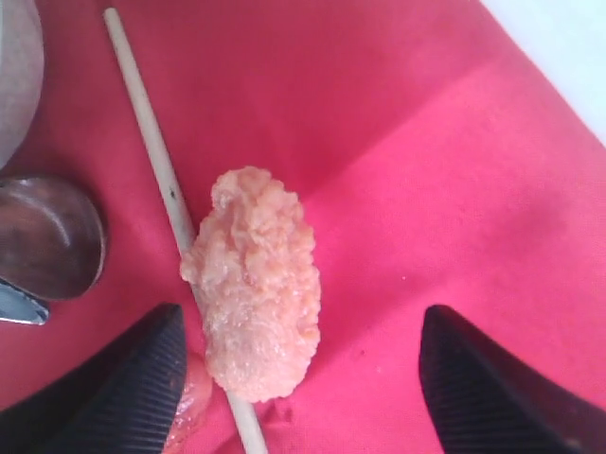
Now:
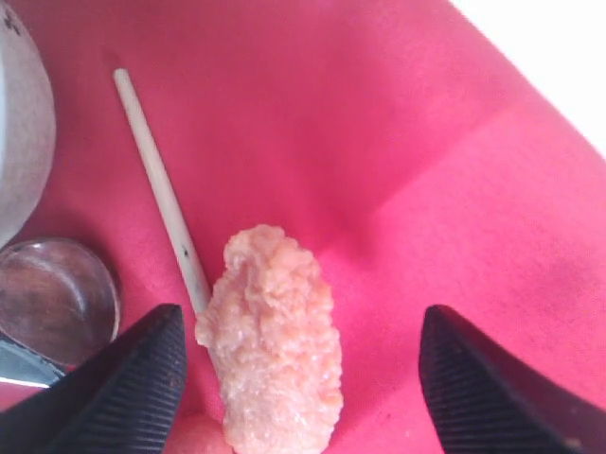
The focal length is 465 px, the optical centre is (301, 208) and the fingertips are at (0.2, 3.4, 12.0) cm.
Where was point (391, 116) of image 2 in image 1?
[378, 66]
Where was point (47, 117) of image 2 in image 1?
[37, 50]
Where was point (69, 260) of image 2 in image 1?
[55, 198]
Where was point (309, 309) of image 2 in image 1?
[292, 247]
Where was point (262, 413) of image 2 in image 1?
[244, 344]
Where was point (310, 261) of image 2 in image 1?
[294, 202]
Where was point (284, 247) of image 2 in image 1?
[270, 188]
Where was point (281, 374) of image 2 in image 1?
[263, 306]
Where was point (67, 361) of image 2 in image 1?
[51, 296]
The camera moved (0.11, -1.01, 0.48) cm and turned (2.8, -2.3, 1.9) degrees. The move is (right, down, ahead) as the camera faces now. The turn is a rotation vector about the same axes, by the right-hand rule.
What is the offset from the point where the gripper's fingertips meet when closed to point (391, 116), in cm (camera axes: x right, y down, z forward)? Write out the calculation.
Same point in image 1: (378, 66)
Lens distortion: small
Without the rotation = (378, 66) rotated by (-2.8, 2.3, -1.9) degrees = (392, 87)
Disparity in y = 87 − 116 = -29 px
Pixels from centre = 87 − 208 = -121 px
Depth = (focal length × move down − pixels from centre × move ahead) ÷ disparity = (465 × (-1.01) − (-121) × 0.48) ÷ (-29) = (-469.65 − (-58.08)) ÷ (-29) = -411.57 ÷ (-29) = 14.2 cm
Right of the camera = (x − centre x) × depth ÷ focal length = (391 − 301) × 14.2 ÷ 465 = 2.7 cm
Down from the camera = (y − centre y) × depth ÷ focal length = (116 − 208) × 14.2 ÷ 465 = -2.8 cm
From the fingertips = (right, down, depth) − fingertips = (2.7, -2.8, 14.2) − (0.2, 3.4, 12.0) = (2.5, -6.2, 2.2) cm
Between the fingers? no
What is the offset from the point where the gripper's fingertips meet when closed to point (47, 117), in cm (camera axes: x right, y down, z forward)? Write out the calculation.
Same point in image 1: (37, 50)
Lens distortion: small
Without the rotation = (37, 50) rotated by (-2.8, 2.3, -1.9) degrees = (60, 86)
Disparity in y = 86 − 117 = -31 px
Pixels from centre = 86 − 208 = -122 px
Depth = (focal length × move down − pixels from centre × move ahead) ÷ disparity = (465 × (-1.01) − (-122) × 0.48) ÷ (-31) = (-469.65 − (-58.56)) ÷ (-31) = -411.09 ÷ (-31) = 13.3 cm
Right of the camera = (x − centre x) × depth ÷ focal length = (47 − 301) × 13.3 ÷ 465 = -7.3 cm
Down from the camera = (y − centre y) × depth ÷ focal length = (117 − 208) × 13.3 ÷ 465 = -2.6 cm
From the fingertips = (right, down, depth) − fingertips = (-7.3, -2.6, 13.3) − (0.2, 3.4, 12.0) = (-7.5, -6.0, 1.3) cm
Between the fingers? no
